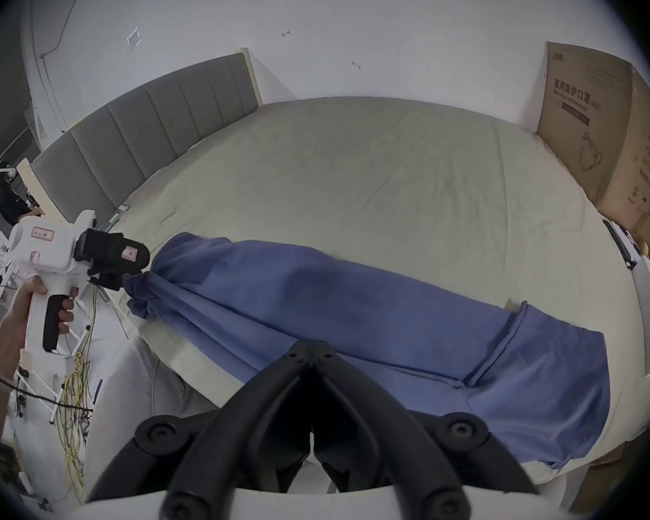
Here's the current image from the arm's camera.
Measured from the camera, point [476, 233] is 27 cm away.
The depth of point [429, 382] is 16 cm.
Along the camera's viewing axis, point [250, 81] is 87 cm out.
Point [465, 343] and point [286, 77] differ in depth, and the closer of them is point [465, 343].
